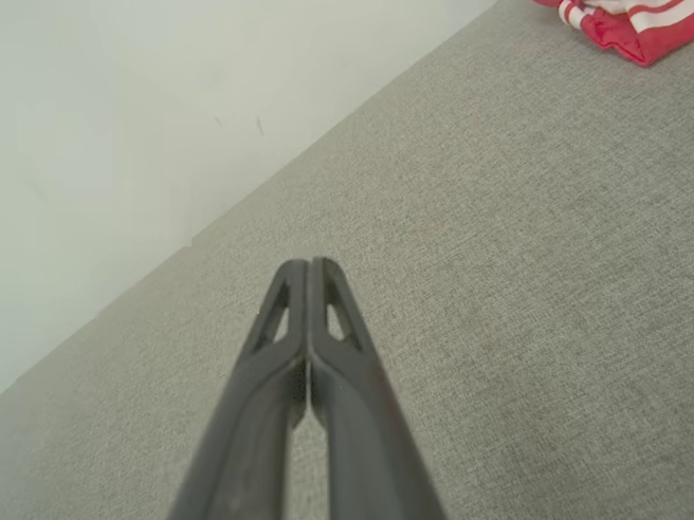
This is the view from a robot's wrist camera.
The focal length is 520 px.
Tell me the distance from the camera to the spot at pixel column 286, row 154. (Unit: centimeters) Leave out the unit. Answer: 64.3
Does the spot at pixel column 576, row 7 sit beyond the 60 cm mark from the camera? Answer: no
Which is the more faraway one, the spot at pixel column 578, row 77 or the spot at pixel column 657, row 175? Answer: spot at pixel column 578, row 77
closest to cam between the spot at pixel column 691, row 283 and the spot at pixel column 268, row 171? Answer: spot at pixel column 691, row 283
